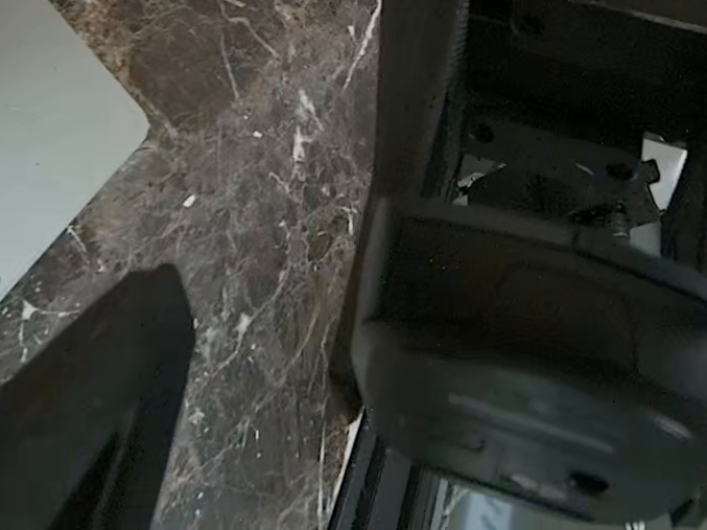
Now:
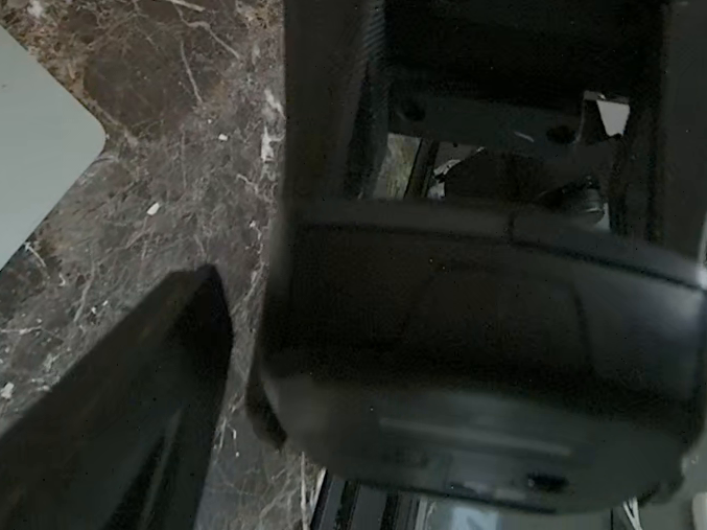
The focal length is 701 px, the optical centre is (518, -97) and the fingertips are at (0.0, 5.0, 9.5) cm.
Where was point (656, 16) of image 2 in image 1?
out of view
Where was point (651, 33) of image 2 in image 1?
out of view
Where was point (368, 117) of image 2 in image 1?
[444, 134]
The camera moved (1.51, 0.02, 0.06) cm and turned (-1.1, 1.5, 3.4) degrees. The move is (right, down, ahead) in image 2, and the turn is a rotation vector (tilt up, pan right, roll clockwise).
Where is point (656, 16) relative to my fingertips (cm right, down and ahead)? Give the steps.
Match in image 1: out of view, so can't triangulate
Estimated depth ~ 14.3 cm
Right of the camera = (x - centre x) * depth / focal length = (656 - 518) * 14.3 / 701 = 2.8 cm
Down from the camera = (y - centre y) * depth / focal length = (16 - (-97)) * 14.3 / 701 = 2.3 cm
Offset = (right, down, depth) - fingertips = (2.8, 2.3, 14.3) - (0.0, 5.0, 9.5) = (2.8, -2.7, 4.8) cm
Between the fingers? no
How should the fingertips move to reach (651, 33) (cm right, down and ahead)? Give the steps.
Match in image 1: out of view, so can't triangulate
Estimated depth ~ 14.7 cm
Right of the camera = (x - centre x) * depth / focal length = (651 - 518) * 14.7 / 701 = 2.8 cm
Down from the camera = (y - centre y) * depth / focal length = (33 - (-97)) * 14.7 / 701 = 2.7 cm
Offset = (right, down, depth) - fingertips = (2.8, 2.7, 14.7) - (0.0, 5.0, 9.5) = (2.8, -2.3, 5.2) cm
Between the fingers? no
